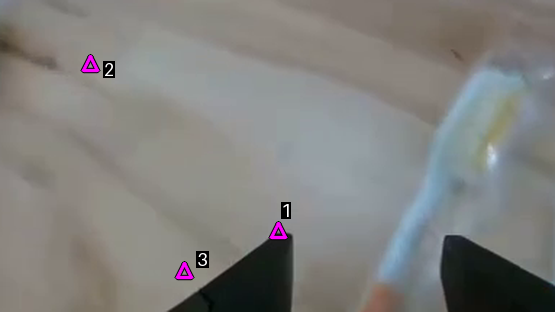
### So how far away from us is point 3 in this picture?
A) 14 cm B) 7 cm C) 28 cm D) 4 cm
A

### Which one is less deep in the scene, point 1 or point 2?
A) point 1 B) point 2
A

